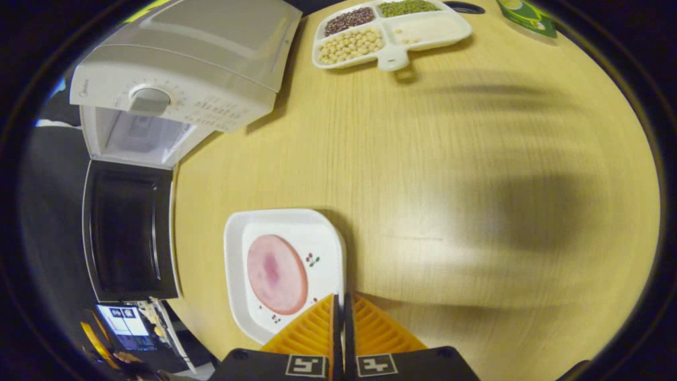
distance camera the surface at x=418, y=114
5.5 inches
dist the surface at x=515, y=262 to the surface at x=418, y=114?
5.1 inches
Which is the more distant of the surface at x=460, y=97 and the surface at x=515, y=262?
the surface at x=460, y=97
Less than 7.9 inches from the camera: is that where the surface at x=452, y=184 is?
yes
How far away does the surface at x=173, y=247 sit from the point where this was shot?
15.6 inches
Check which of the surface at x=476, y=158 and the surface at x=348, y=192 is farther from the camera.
the surface at x=348, y=192
